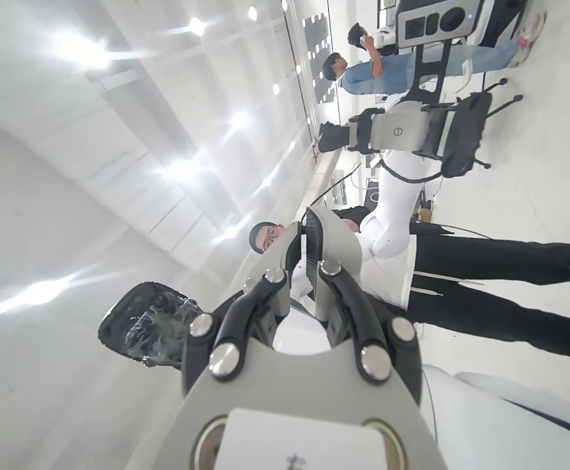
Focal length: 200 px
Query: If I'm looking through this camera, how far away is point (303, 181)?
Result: Around 6.6 m
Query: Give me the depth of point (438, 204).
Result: Around 3.5 m
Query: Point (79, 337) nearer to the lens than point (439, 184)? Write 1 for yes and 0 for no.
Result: 1
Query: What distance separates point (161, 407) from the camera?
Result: Around 3.6 m
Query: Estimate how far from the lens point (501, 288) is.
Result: Around 1.6 m
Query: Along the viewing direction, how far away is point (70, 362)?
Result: Around 2.6 m
